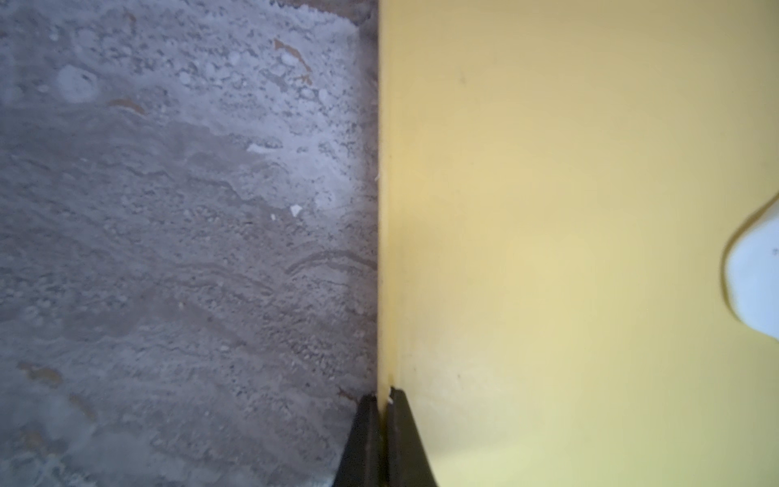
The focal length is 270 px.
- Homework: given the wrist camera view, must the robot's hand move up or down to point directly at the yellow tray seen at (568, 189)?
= up
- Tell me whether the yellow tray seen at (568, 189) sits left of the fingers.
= no
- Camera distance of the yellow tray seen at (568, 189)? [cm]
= 10
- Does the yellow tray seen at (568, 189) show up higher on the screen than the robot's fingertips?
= yes
